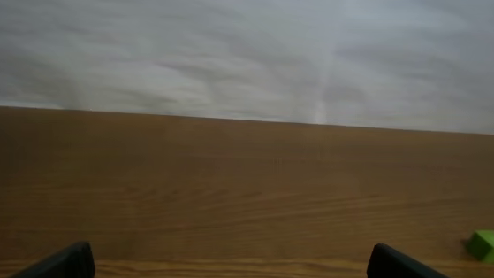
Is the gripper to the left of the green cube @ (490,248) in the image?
yes
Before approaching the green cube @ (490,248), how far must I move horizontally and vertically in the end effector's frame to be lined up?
right: 29.5 cm and down: 17.1 cm
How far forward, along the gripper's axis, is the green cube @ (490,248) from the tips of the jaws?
19.7 cm
